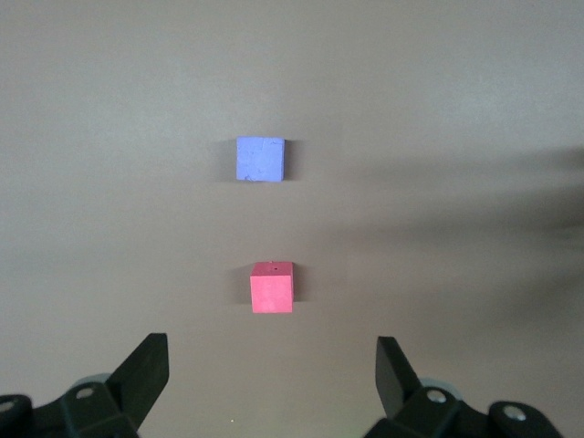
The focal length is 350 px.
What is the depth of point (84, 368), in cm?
62.3
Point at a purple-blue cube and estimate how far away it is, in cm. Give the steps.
Location: (260, 154)
Edges: (237, 158), (283, 160)
Size in the image = √((283 - 237)² + (160 - 158)²) = 46 px
Real size ≈ 6.2 cm
Depth = focal length × real size / size in the image = 350 × 6.2 / 46 = 47.2 cm
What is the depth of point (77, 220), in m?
0.563
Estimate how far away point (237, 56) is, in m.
0.505
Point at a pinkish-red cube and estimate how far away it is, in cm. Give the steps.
Location: (272, 283)
Edges: (271, 262), (271, 312)
Size in the image = 312 - 262 = 50 px
Real size ≈ 7.7 cm
Depth = focal length × real size / size in the image = 350 × 7.7 / 50 = 53.9 cm
